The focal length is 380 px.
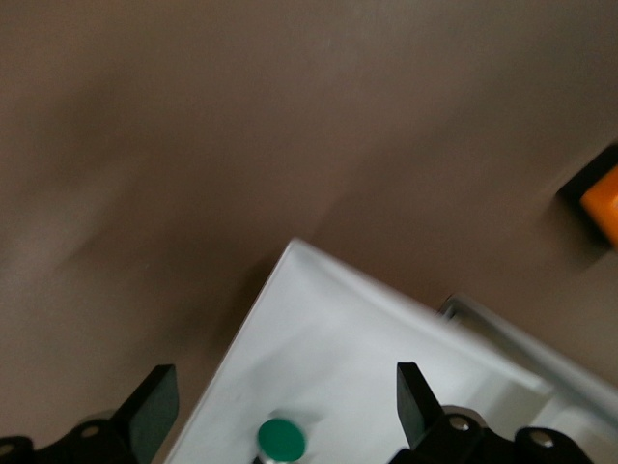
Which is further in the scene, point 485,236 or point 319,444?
point 485,236

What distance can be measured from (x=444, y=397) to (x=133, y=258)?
0.309 metres

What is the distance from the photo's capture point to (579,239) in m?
0.372

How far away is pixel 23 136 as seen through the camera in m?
0.311

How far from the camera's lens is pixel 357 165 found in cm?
34.4

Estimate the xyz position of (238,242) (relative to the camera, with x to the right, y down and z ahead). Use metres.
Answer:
(-0.067, 0.008, 0.349)

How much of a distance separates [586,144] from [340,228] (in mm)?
249

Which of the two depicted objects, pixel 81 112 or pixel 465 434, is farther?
pixel 81 112

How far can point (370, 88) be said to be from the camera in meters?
0.329

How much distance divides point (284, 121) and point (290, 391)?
0.231 m

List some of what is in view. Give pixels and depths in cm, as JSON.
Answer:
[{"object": "green cap", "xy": [281, 438], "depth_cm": 30.4}]

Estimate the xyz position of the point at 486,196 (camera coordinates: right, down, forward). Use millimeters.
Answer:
(169, -35, 359)

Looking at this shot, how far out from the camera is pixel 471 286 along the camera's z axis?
1.243 ft

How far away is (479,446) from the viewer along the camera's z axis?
0.317 ft

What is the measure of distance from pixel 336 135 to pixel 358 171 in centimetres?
3.8

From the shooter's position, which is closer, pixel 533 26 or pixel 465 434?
pixel 465 434

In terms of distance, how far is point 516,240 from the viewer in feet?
1.214

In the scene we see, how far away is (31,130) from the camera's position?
0.311 m
